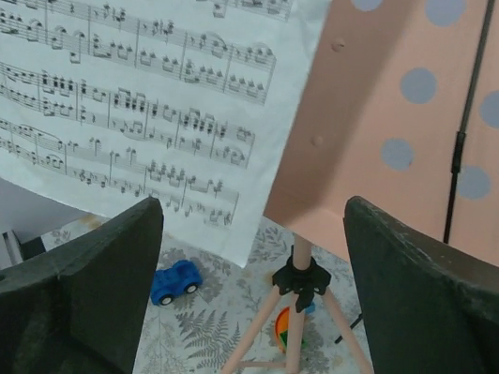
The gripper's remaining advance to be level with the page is 0.072m.
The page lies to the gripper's left.
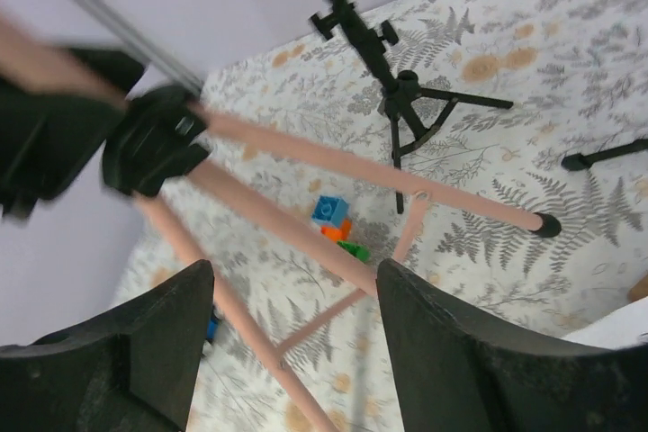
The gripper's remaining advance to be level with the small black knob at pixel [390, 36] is 0.247m.
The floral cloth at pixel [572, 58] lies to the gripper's right.
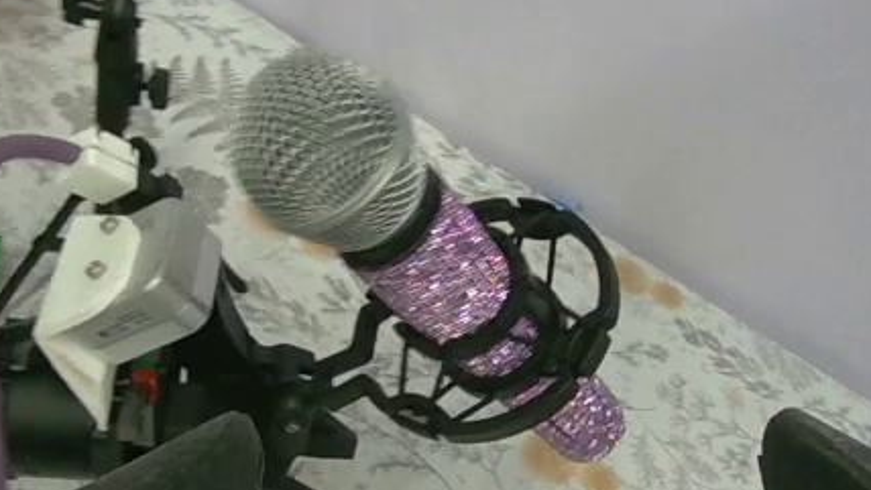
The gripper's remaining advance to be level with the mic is 0.098m.
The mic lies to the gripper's left.
